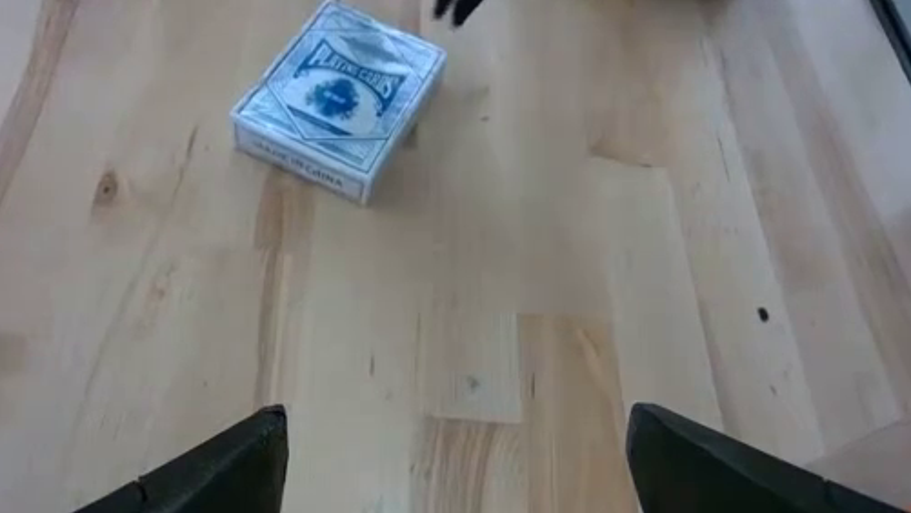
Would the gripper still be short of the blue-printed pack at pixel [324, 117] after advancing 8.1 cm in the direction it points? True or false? true
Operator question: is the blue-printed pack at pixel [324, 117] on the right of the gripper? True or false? false
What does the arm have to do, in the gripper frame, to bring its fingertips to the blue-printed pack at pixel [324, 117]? 4.7 cm to the left, then 5.3 cm up, then 16.8 cm forward
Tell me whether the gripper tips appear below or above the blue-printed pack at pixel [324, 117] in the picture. below
